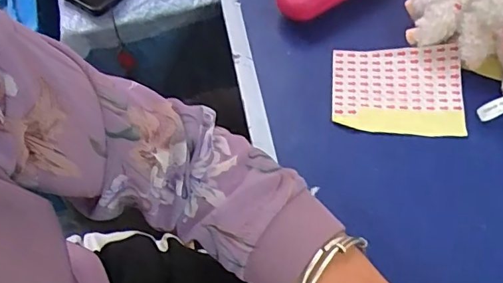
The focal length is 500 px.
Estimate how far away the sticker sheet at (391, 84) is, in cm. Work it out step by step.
Opposite edges: (331, 90), (462, 90)
Real size ≈ 12.6 cm
Apparent size = 462 − 331 = 131 px
Distance = focal length × real size ÷ apparent size = 500 × 12.6 ÷ 131 = 48.1 cm
